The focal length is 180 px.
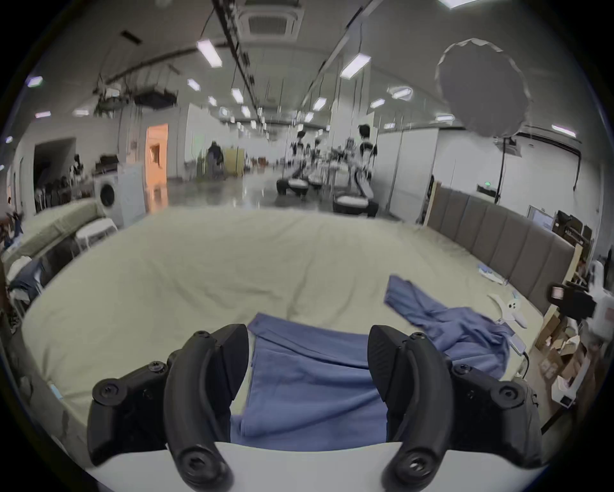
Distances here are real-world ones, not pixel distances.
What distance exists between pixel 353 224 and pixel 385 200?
3.158 metres

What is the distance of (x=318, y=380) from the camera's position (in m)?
0.218

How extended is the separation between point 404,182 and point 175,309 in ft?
12.070

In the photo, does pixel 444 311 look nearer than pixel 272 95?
Yes

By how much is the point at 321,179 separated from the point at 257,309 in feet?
17.800

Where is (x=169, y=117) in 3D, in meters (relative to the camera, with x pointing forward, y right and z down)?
(4.426, -5.254, -4.938)

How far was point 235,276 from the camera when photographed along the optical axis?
1.417ft

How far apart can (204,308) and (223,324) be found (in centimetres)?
6.4

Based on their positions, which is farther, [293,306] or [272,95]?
[272,95]

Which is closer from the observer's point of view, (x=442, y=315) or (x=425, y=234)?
(x=442, y=315)

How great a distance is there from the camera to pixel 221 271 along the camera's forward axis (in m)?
0.444

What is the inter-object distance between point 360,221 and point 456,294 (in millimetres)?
723

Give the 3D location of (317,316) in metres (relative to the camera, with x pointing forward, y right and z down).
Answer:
(0.346, 0.021, 0.140)

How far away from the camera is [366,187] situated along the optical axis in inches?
105.50

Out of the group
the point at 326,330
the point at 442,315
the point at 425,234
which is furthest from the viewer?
the point at 425,234

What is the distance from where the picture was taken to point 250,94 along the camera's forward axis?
5780 mm

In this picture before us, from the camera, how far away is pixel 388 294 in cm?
42.8

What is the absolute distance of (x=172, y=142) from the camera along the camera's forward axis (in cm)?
491.2

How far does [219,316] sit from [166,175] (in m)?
8.030

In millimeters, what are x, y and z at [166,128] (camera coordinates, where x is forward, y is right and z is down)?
(4592, -5431, -4570)

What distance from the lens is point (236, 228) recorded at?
733 mm

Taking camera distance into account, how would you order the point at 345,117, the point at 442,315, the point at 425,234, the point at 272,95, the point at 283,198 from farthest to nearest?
the point at 272,95
the point at 345,117
the point at 283,198
the point at 425,234
the point at 442,315

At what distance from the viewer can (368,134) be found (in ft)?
7.718
